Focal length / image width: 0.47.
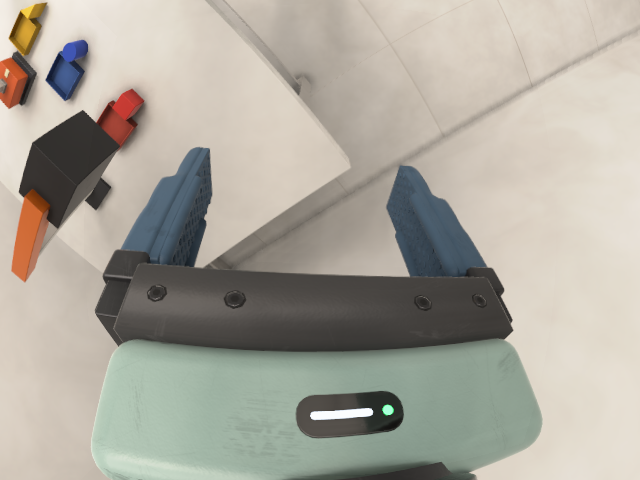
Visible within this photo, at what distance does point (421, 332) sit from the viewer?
6.1 centimetres

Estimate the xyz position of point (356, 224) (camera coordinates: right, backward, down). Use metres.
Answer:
(0.170, -1.394, -0.072)

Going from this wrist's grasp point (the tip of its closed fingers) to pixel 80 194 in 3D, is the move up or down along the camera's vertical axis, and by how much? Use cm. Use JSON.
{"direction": "up", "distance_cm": 4.1}

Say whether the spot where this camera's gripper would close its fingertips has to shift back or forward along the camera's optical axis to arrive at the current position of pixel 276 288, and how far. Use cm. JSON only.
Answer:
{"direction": "back", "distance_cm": 8.5}

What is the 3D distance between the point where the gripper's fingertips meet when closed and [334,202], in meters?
1.505

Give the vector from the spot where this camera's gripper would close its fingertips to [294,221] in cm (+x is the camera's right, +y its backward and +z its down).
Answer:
(-13.9, -157.1, -7.5)

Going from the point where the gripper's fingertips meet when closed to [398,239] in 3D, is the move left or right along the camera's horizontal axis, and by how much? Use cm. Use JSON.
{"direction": "right", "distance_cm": 4.5}

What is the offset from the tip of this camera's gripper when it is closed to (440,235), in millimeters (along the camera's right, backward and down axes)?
(53, 43, 30)

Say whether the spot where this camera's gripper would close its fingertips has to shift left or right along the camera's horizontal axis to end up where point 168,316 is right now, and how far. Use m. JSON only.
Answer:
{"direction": "left", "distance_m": 0.023}

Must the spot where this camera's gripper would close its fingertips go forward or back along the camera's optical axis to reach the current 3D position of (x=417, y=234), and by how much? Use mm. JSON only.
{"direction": "back", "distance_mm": 23}

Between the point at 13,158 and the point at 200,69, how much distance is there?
72.3 cm

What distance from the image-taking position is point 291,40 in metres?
1.085

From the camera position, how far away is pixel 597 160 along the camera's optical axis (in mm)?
715

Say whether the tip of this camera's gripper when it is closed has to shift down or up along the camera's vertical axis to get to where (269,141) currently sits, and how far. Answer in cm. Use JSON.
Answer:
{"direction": "up", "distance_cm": 18.1}

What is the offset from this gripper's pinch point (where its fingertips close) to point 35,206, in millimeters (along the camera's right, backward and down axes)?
(-413, -151, -18)

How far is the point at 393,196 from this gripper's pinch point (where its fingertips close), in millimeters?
48

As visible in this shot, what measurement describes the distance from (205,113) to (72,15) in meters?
0.430

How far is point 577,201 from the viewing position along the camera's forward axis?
0.711m

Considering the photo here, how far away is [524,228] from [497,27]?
99.3 centimetres

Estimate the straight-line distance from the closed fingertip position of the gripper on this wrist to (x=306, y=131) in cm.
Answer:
49.8
